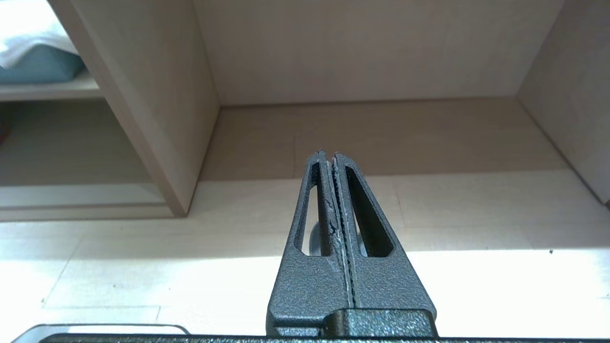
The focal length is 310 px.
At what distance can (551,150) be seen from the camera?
0.99 metres

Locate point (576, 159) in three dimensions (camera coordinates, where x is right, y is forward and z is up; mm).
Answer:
(809, 914, 40)

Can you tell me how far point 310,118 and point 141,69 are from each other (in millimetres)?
611

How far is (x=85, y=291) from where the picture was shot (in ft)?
2.45

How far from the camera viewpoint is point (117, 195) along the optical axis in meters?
0.85

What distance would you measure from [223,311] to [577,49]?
121.3cm

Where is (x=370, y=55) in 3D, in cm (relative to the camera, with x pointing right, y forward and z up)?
(21.7, 106.3, 40.8)

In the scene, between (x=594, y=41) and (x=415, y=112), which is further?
(x=415, y=112)

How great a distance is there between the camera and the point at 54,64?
1.873ft

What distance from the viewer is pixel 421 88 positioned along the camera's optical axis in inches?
45.38

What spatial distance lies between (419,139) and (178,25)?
0.82 metres

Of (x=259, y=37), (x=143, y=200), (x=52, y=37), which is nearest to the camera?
(x=52, y=37)

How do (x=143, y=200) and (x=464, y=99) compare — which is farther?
(x=464, y=99)

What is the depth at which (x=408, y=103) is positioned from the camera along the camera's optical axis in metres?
1.18

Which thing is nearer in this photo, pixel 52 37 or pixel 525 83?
pixel 52 37

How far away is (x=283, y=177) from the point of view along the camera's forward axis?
0.96m

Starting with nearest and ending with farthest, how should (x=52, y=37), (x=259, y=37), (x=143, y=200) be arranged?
(x=52, y=37) < (x=143, y=200) < (x=259, y=37)

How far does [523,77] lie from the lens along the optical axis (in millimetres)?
1113

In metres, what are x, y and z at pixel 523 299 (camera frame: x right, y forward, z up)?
(0.490, 0.689, -0.287)

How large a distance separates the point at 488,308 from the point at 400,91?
78.2 cm

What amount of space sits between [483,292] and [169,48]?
972 millimetres

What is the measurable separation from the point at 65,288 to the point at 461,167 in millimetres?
1142

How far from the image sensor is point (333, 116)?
1.15 m
